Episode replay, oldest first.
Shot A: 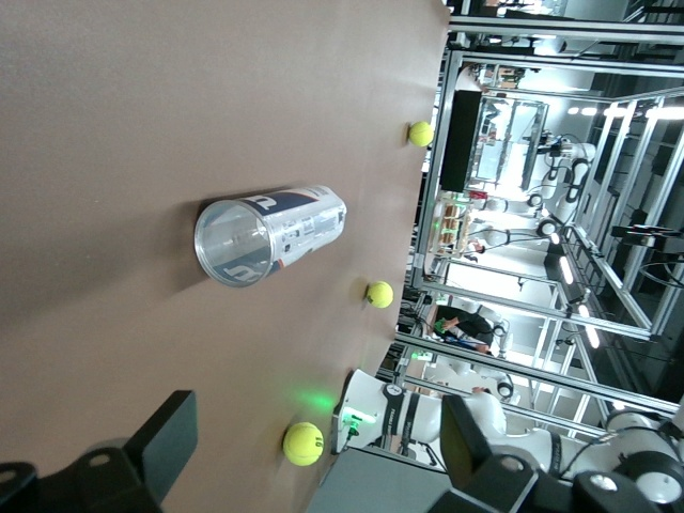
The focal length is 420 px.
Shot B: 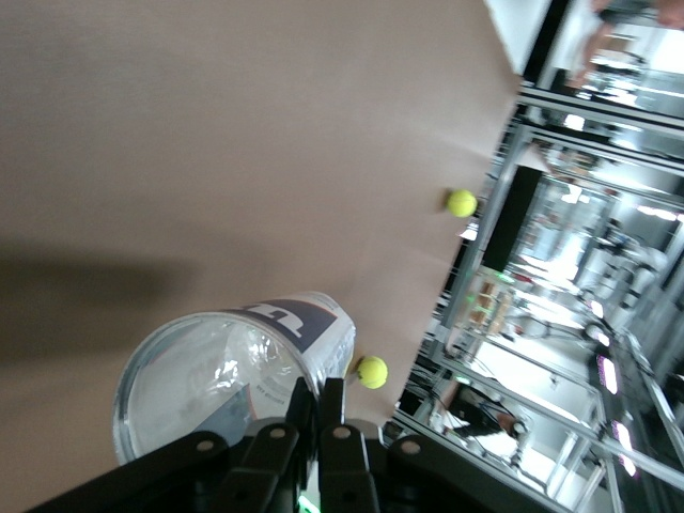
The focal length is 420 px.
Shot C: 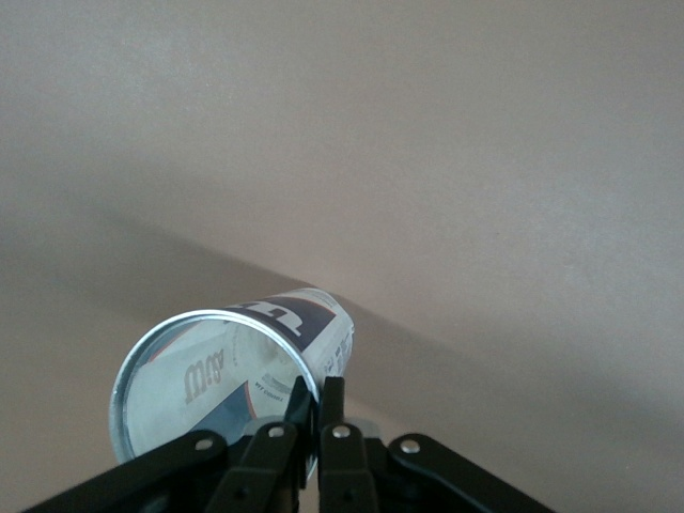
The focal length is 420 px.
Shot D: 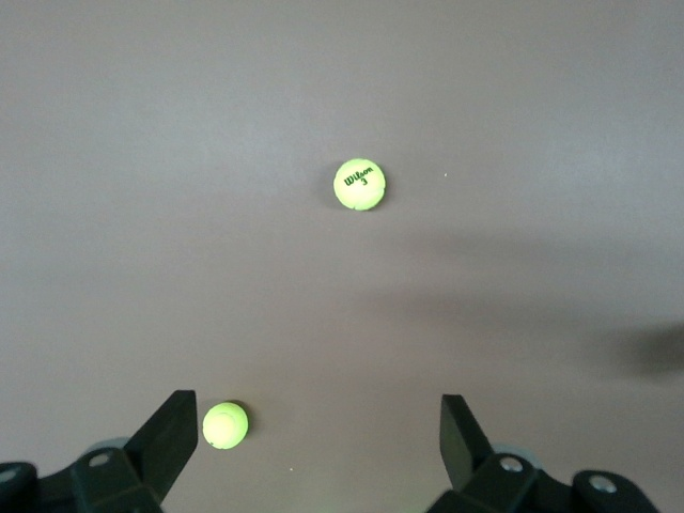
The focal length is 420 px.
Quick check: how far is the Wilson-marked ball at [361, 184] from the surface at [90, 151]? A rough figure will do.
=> roughly 41 cm
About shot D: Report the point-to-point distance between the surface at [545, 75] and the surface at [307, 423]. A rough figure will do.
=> roughly 62 cm
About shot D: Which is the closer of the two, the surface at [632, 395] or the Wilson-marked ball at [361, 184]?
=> the Wilson-marked ball at [361, 184]
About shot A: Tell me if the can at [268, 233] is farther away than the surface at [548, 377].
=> nope
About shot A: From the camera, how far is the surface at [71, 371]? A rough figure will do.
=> roughly 26 cm
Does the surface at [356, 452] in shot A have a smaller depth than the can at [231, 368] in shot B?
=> nope
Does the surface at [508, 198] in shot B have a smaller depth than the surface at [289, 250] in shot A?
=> nope
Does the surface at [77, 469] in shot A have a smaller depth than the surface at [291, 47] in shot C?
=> yep
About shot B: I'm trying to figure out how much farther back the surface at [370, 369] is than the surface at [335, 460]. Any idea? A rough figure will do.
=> roughly 78 cm
